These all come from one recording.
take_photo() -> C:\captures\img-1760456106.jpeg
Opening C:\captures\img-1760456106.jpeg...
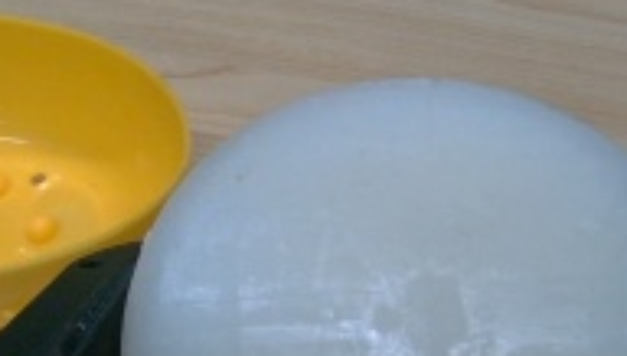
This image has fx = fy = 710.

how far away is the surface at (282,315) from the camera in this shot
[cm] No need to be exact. Roughly 7 cm.
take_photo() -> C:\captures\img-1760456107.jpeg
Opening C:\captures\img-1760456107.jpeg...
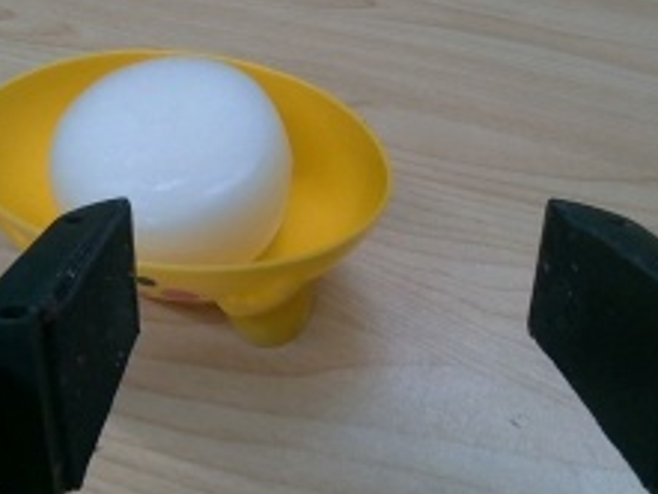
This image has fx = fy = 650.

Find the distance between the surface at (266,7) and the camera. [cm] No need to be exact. Roughly 29 cm.
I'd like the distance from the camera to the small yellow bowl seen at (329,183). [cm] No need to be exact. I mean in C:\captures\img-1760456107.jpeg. Roughly 19 cm.
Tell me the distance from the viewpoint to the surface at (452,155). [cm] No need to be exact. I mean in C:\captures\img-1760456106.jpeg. Roughly 8 cm.
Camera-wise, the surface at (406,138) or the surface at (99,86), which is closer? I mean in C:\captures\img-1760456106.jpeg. The surface at (406,138).
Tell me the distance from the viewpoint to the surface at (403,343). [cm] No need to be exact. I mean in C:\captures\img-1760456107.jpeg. Roughly 20 cm.
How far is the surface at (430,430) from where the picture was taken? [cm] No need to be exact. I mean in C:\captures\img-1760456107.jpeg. Roughly 19 cm.
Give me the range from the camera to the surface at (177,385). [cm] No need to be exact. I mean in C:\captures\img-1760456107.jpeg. Roughly 20 cm.
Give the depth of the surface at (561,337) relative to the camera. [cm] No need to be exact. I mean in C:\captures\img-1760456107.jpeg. Roughly 10 cm.
